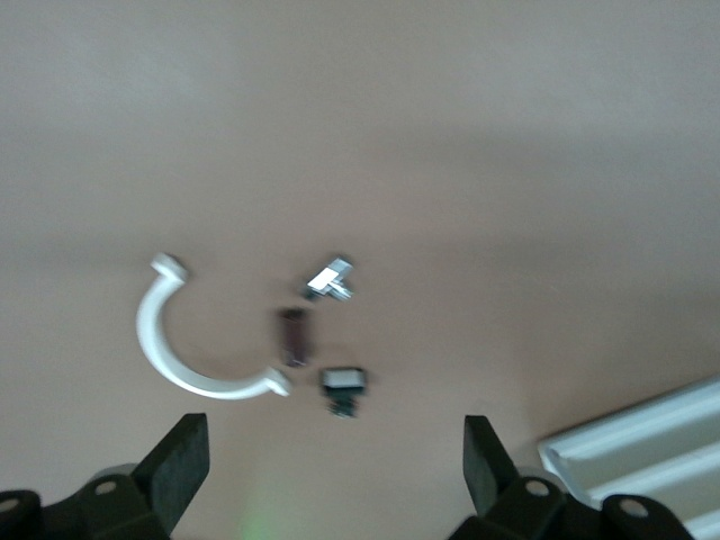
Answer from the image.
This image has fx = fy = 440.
For the spot at (124, 476) versus the spot at (692, 262), the deeper object is the spot at (692, 262).
The estimated distance from the spot at (692, 262) to the spot at (683, 50) is 234 millimeters.
The straight-line distance between the spot at (457, 375) and the spot at (222, 160) is 362 millimeters.
The camera depth at the spot at (457, 375) is 535 millimeters.
Comparing the spot at (90, 154) with the spot at (191, 515), the nearer to the camera is the spot at (90, 154).
The depth of the spot at (222, 160) is 420 millimeters.
The picture puts the spot at (683, 50) at a depth of 419 millimeters.
